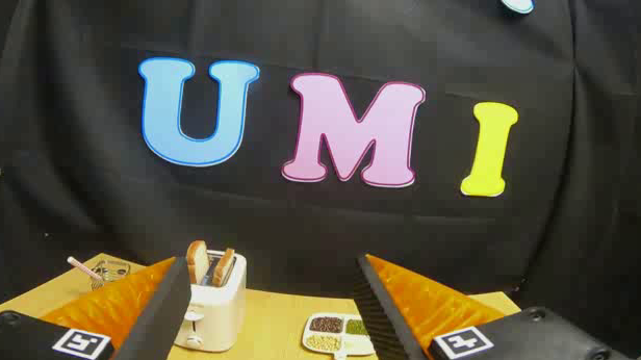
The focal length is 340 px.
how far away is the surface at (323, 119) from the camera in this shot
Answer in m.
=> about 0.831 m
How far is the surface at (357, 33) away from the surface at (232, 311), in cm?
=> about 78.6 cm
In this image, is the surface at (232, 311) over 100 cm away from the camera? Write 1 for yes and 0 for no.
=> 0
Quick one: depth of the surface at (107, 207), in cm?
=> about 80.2 cm
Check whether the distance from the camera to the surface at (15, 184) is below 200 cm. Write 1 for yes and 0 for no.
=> 1
